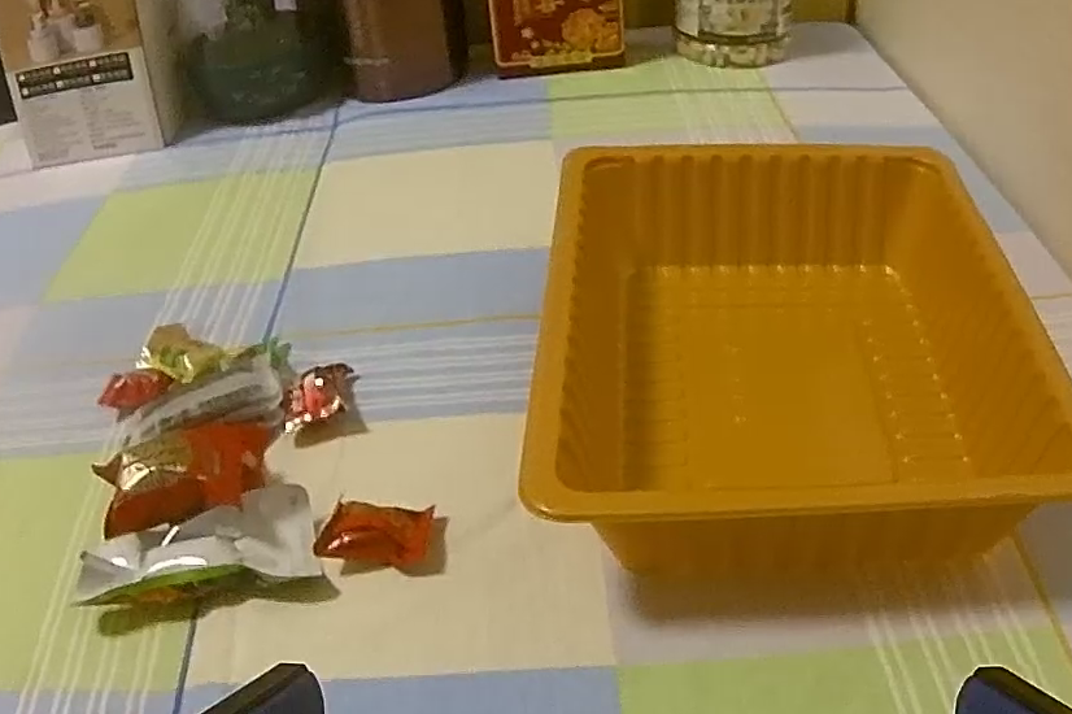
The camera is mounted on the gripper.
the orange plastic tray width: 21.1 centimeters.
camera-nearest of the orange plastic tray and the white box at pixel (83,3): The orange plastic tray.
